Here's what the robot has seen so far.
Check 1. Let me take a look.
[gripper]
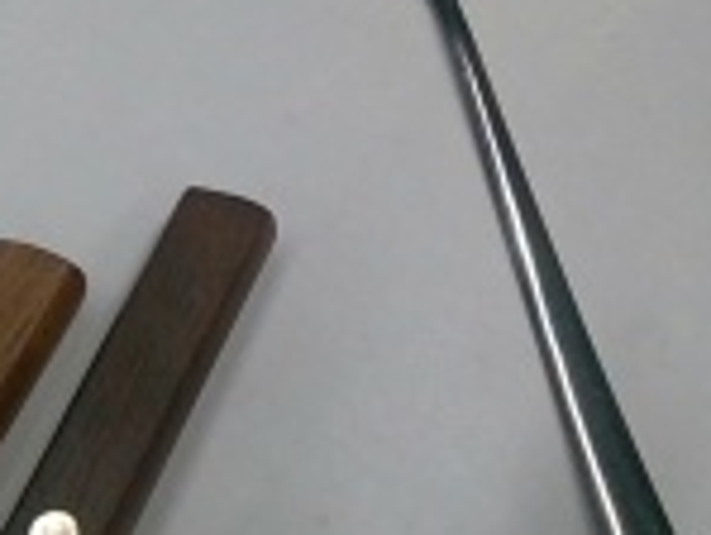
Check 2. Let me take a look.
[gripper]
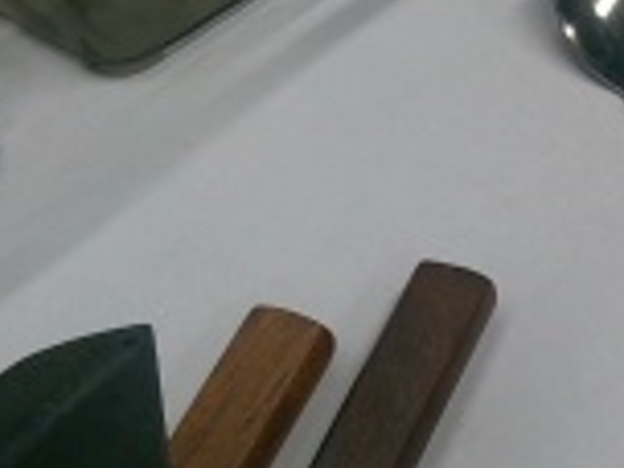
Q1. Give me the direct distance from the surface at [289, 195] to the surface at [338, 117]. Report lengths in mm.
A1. 27

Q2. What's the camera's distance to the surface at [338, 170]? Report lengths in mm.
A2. 202

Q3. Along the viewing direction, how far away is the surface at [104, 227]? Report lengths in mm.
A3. 196

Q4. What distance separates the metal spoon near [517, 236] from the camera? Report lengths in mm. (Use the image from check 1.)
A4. 180

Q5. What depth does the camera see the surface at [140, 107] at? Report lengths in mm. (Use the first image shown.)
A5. 188

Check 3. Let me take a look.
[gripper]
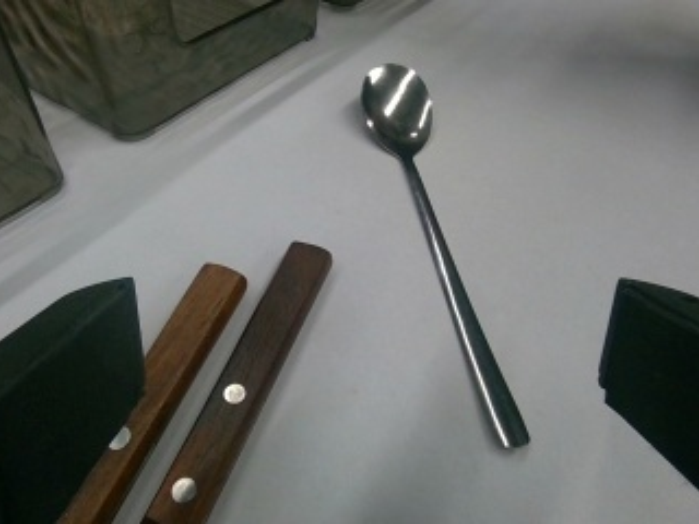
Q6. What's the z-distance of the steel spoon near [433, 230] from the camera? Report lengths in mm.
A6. 193

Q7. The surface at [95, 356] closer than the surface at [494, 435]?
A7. Yes

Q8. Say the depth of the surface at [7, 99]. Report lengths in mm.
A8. 149

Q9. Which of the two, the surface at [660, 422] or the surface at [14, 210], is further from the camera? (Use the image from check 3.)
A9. surface at [14, 210]

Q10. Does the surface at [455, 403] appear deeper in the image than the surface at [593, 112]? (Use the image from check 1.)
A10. No

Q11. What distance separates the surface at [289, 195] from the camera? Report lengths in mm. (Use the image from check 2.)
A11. 198

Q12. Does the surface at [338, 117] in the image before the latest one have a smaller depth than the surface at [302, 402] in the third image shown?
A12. No

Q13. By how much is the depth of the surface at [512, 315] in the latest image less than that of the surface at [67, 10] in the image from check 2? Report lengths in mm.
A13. 48

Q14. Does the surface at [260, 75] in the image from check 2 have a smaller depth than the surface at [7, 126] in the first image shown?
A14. No

